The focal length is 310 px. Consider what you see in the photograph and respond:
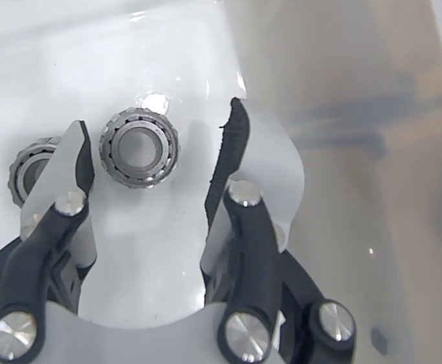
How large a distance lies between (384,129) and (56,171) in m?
0.10

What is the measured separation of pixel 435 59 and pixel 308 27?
0.149ft

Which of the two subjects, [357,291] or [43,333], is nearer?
[43,333]

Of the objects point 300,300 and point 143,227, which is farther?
point 143,227

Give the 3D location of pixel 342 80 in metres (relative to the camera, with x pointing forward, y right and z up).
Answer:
(0.102, 0.037, 0.031)

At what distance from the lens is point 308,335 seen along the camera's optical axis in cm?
8.0

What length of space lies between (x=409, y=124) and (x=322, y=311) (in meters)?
0.05

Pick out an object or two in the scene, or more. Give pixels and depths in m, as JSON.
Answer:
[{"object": "metal roller bearing", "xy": [138, 147], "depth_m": 0.136}]

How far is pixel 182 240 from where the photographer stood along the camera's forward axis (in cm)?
16.1

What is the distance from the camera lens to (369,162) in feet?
0.34

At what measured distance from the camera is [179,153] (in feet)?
0.50

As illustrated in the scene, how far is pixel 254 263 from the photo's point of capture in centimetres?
7.8

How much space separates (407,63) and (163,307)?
0.475 feet

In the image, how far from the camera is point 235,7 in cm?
14.5

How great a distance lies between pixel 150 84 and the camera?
5.72 inches

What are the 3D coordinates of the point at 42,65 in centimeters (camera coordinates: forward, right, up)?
(13.0, -8.6, 5.5)

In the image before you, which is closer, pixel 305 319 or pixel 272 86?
pixel 305 319

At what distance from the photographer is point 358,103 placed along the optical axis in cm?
10.0
